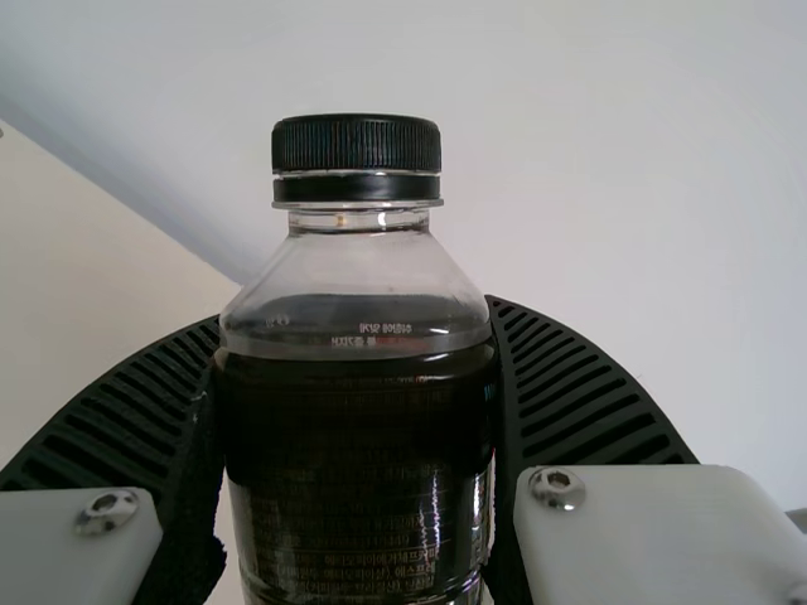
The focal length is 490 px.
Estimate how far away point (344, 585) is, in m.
0.09
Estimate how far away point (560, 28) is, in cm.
54.0
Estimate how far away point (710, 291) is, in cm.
75.1
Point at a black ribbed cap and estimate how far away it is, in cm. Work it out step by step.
Location: (332, 141)
Edges: (356, 114), (356, 169)
Span in the image = 169 - 114 = 55 px
Physical span ≈ 1.1 cm
Depth = focal length * physical span / span in the image = 490 * 1.1 / 55 = 9.8 cm
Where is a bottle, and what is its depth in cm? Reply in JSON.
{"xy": [357, 364], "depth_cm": 8.7}
